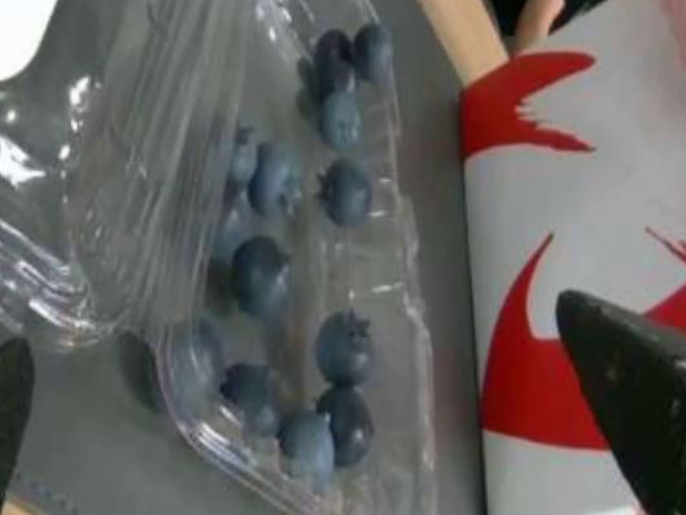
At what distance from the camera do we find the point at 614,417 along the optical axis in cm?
11.3

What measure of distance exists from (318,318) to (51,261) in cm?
11.1

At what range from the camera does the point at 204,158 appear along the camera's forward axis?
162 millimetres

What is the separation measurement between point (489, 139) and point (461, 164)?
0.076ft

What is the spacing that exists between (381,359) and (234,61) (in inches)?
3.37

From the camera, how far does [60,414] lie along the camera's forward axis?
0.126 m

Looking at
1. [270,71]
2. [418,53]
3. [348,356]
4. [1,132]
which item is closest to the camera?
[1,132]

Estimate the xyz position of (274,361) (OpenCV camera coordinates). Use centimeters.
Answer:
(-2.2, 2.5, 19.6)

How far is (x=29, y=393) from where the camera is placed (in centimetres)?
10.6

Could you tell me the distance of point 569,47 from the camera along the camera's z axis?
1.505ft

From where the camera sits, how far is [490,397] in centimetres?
35.7

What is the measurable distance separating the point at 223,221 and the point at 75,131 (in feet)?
0.177

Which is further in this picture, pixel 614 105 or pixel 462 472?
pixel 614 105

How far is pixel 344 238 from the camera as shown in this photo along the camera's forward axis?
0.234 meters

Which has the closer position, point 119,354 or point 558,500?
point 119,354

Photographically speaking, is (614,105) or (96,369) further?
(614,105)

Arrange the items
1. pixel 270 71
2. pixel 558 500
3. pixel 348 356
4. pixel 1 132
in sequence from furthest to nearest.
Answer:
1. pixel 558 500
2. pixel 270 71
3. pixel 348 356
4. pixel 1 132

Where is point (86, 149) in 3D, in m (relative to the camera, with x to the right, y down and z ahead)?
(-0.059, -0.019, 0.137)

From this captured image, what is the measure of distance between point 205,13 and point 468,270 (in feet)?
0.890

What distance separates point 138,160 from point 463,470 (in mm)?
220

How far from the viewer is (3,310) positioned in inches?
4.68

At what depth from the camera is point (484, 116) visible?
48.3cm

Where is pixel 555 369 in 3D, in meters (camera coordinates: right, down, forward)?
(0.107, 0.044, 0.342)
